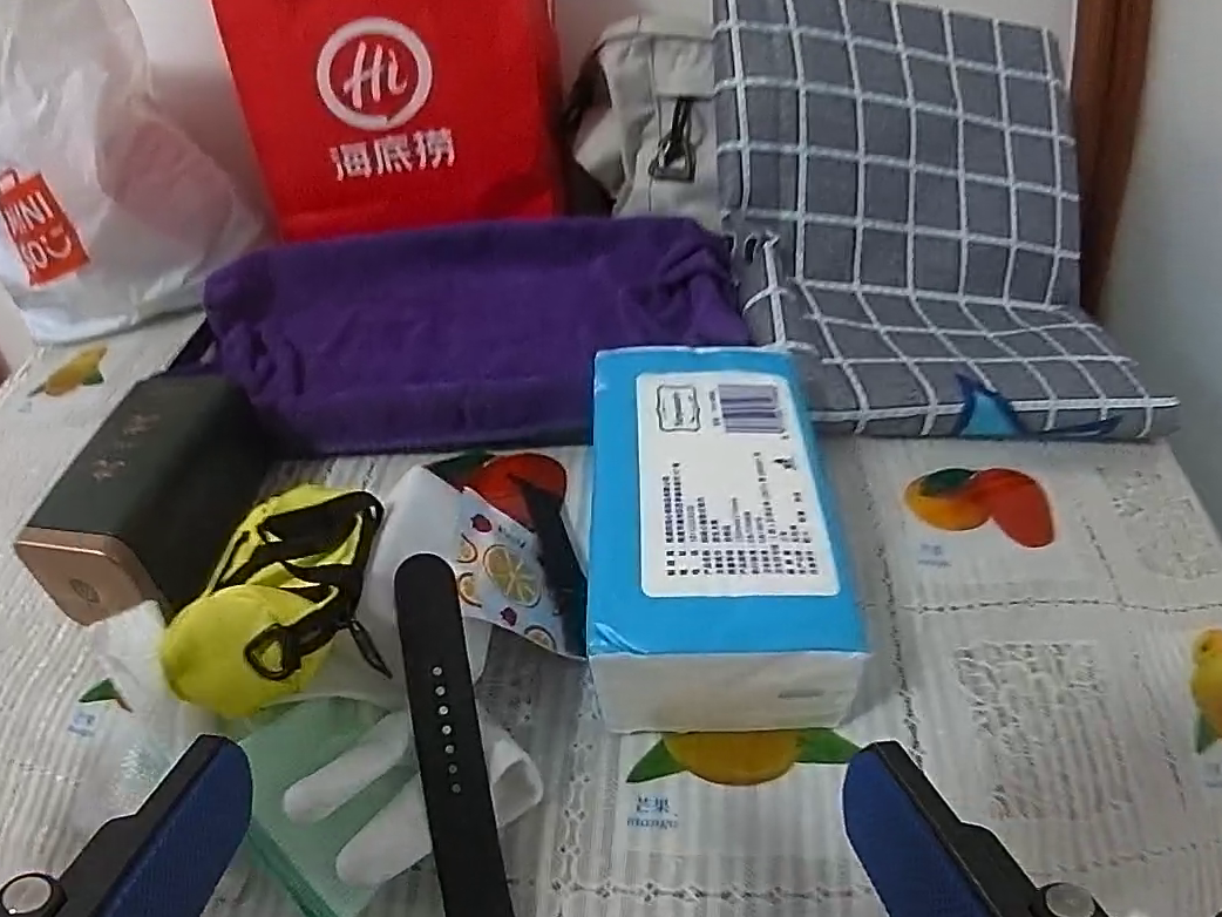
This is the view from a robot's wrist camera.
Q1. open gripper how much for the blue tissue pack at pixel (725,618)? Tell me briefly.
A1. 87 mm wide.

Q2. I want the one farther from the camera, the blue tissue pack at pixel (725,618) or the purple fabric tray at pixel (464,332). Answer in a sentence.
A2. It would be the purple fabric tray.

